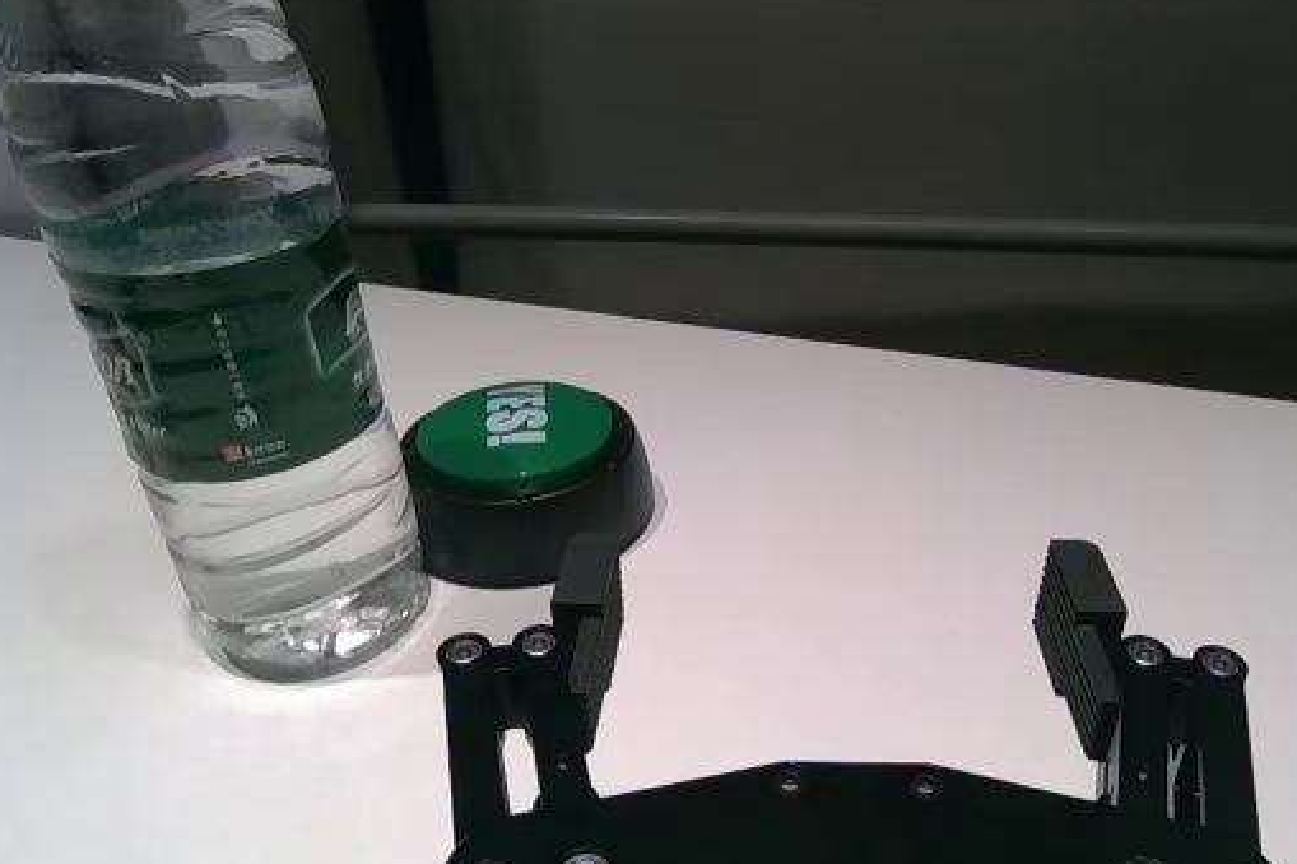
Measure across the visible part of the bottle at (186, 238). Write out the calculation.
Real size ≈ 6.1 cm
Edge pixels: (67, 285), (336, 181)
Size in the image = sqrt((336 - 67)^2 + (285 - 181)^2) = 288 px
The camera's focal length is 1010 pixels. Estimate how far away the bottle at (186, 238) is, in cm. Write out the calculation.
Distance = focal length * real size / size in the image = 1010 * 6.1 / 288 = 21.4 cm
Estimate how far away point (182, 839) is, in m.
0.234
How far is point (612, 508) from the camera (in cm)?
32.0
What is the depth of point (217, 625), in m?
0.274
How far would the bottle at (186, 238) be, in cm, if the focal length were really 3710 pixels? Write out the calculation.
Distance = focal length * real size / size in the image = 3710 * 6.1 / 288 = 78.6 cm
